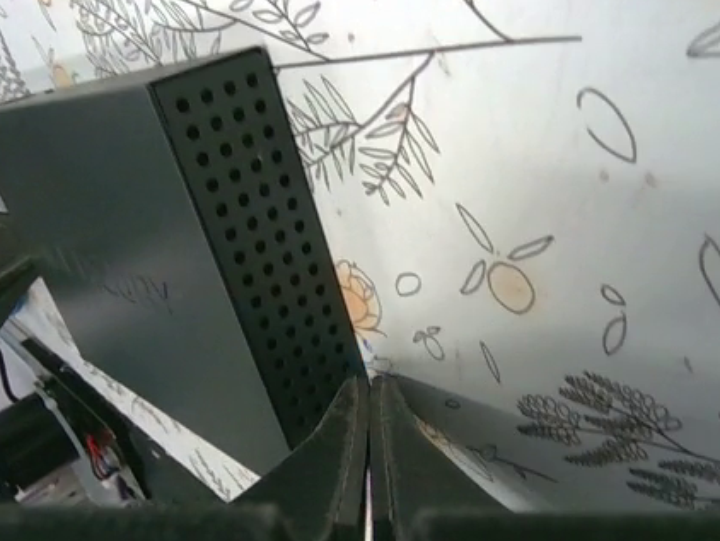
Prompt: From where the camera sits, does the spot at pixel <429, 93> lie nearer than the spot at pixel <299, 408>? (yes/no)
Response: Yes

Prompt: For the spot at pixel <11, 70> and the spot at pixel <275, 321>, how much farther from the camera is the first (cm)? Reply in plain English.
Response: About 11.3 centimeters.

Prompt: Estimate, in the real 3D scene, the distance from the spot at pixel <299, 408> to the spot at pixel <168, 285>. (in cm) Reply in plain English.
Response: It's about 4.1 centimeters.

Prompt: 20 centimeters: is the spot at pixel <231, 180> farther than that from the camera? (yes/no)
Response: No

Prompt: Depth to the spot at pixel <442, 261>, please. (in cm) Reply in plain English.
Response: It's 11.8 centimeters away.

